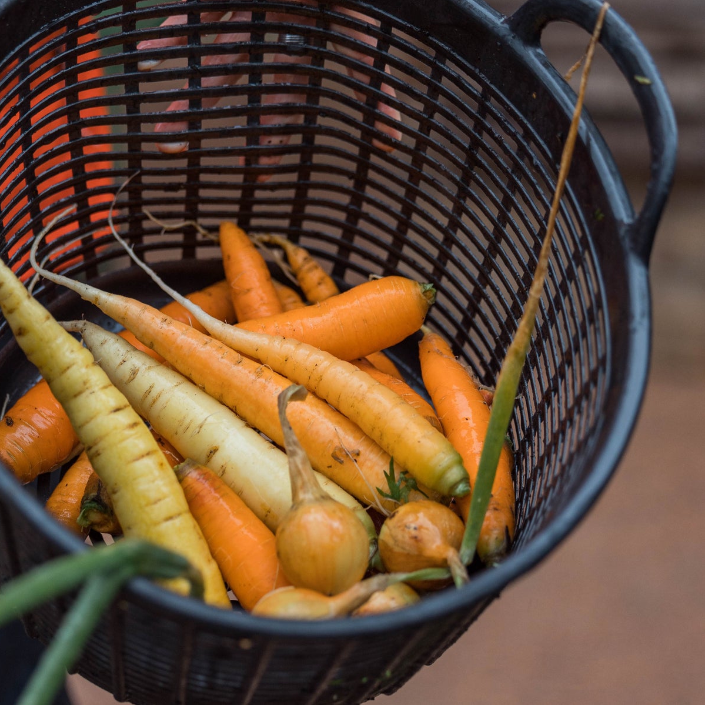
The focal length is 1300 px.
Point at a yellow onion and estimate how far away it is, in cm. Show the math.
Location: (316, 524)
Edge pixels: (284, 390), (334, 592)
Apparent size = sqrt((334 - 284)^2 + (592 - 390)^2) = 208 px
Real size: about 9.7 cm
Distance from the camera = focal length * real size / apparent size = 1300 * 9.7 / 208 = 60.6 cm
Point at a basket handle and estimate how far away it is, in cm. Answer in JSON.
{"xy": [635, 80], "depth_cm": 59.7}
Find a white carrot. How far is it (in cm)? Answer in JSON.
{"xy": [96, 417], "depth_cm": 65.1}
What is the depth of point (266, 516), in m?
0.686
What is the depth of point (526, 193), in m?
0.728
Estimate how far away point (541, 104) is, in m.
0.680
